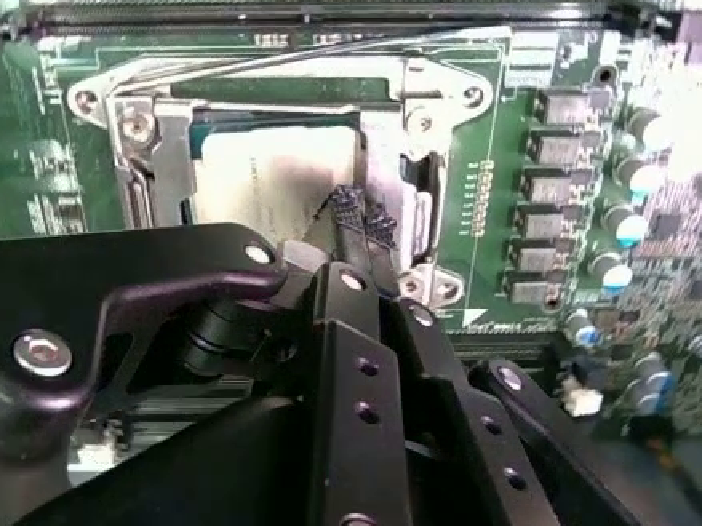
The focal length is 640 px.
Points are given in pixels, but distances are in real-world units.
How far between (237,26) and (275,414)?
0.096m

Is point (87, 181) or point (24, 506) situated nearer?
point (24, 506)

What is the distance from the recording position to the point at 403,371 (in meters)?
0.109

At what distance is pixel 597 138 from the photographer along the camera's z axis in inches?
6.55

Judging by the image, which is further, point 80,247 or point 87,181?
point 87,181

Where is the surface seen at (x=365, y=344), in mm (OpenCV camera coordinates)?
(2, 13, 99)

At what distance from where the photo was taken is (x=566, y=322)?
19.4cm

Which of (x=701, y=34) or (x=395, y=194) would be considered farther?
(x=395, y=194)

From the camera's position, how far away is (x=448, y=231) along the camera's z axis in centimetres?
17.7

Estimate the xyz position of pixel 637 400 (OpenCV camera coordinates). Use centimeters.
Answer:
(9.0, 4.3, 20.6)

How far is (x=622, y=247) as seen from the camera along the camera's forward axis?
18.4 cm

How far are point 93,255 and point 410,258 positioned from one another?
0.100 meters

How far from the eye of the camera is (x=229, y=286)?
0.104 m

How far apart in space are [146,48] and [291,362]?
0.086m

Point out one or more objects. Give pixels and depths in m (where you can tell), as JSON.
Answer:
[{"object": "cpu cover", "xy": [144, 146], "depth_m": 0.153}, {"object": "wire locking lever", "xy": [378, 48]}]

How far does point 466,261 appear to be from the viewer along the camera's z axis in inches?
7.19

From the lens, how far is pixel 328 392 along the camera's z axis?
0.082 meters
